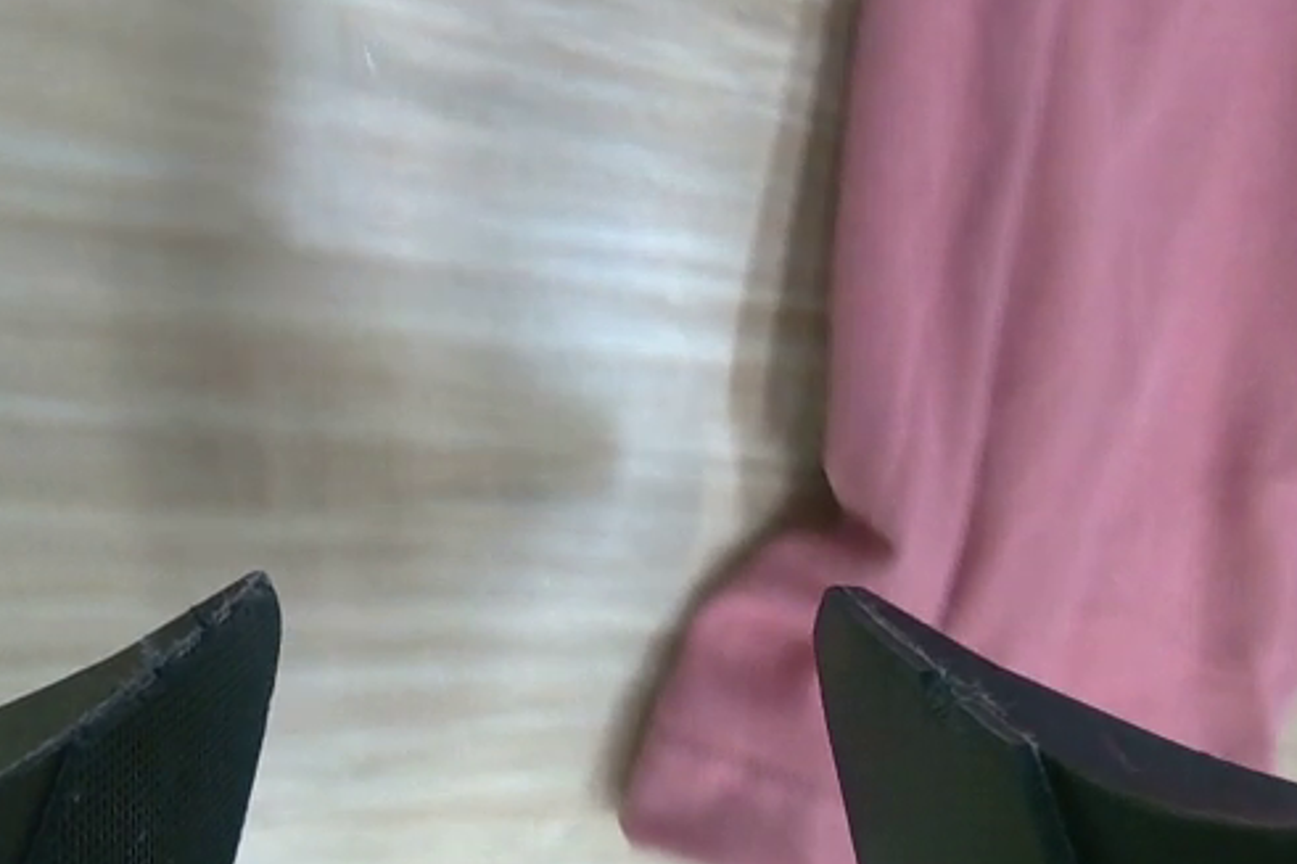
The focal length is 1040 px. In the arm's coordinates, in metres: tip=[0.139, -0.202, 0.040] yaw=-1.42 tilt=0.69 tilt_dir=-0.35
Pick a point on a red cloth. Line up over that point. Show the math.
Red cloth: at (1123, 395)
Spot straight below the gripper: (488, 540)
Error right in the image ≈ 0.141 m
Error up in the image ≈ 0.016 m
Image right, in the arm's axes = (cos(yaw), sin(yaw)) = (cos(-1.42), sin(-1.42)) = (0.150, -0.989)
Image up, in the arm's axes = (-sin(yaw), cos(yaw)) = (0.989, 0.150)
Move = error right × image right + error up × image up = 0.141 × (0.150, -0.989) + 0.016 × (0.989, 0.150) = (0.037, -0.137) m
Goal = tip + move = (0.139, -0.202) + (0.037, -0.137) = (0.176, -0.339) m
Length of the move = √(0.037² + (-0.137)²) = 0.142 m
Lined up before the move (within 0.02 m)? 0.142 ≥ 0.02, so no
